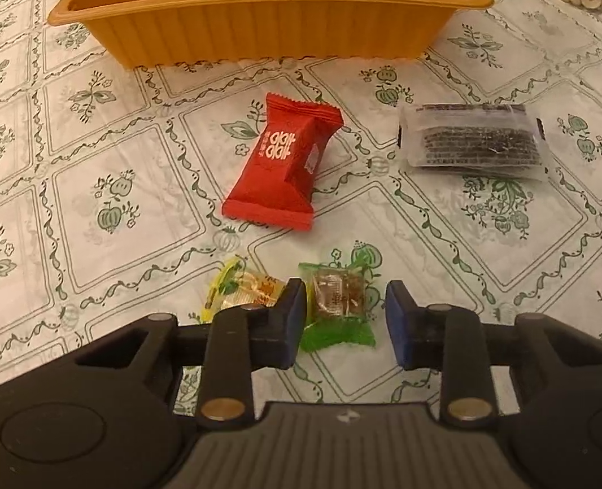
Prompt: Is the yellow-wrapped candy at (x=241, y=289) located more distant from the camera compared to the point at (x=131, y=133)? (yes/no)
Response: No.

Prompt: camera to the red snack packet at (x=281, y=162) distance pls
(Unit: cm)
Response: 18.6 centimeters.

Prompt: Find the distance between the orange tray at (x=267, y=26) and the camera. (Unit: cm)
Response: 22.6 centimeters.

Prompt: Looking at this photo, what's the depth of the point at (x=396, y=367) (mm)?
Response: 166 millimeters.

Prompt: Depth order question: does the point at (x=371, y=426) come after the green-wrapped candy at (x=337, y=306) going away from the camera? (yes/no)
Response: No.

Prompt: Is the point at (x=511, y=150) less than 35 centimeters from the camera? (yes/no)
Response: Yes.

